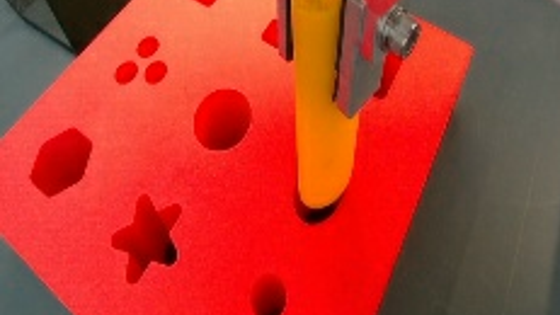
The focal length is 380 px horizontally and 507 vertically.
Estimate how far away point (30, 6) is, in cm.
34.7
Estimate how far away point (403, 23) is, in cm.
10.6
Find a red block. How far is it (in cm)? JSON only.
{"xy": [151, 187], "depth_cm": 21.1}
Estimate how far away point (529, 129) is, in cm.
27.9
